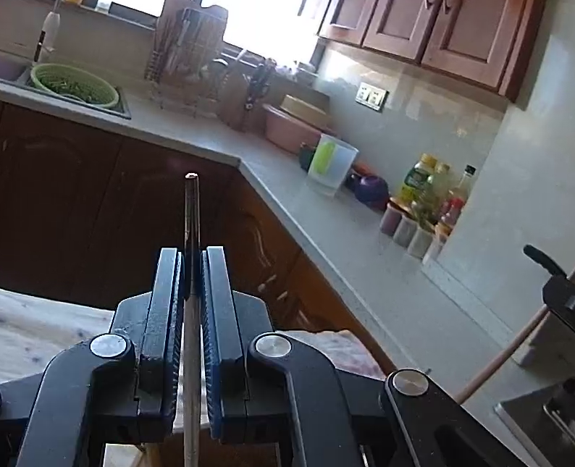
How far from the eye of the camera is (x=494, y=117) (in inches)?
47.79

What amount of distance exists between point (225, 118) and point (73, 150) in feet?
2.341

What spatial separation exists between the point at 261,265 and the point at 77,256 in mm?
593

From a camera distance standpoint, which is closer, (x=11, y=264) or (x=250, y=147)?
(x=11, y=264)

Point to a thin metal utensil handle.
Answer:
(191, 221)

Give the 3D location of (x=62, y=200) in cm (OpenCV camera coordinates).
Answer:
(-64.2, -7.9, 117.1)

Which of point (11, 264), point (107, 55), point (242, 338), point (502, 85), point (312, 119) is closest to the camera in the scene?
point (242, 338)

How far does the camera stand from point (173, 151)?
1239mm

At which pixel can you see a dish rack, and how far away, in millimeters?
(185, 55), 1438 millimeters

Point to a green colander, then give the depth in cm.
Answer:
(73,84), 122.3 cm

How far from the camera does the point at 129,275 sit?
1.382 m

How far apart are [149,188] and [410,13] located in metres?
0.933

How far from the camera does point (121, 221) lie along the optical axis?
1.277 metres

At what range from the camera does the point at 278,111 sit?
172.1 cm

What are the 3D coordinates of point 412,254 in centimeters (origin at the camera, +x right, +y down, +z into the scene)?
(33.5, 6.4, 116.7)

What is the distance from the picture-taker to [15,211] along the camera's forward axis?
1.122 metres

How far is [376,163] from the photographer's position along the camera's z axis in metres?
1.626

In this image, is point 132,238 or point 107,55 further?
point 107,55

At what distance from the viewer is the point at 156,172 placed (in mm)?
1248

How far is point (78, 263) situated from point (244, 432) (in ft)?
4.513
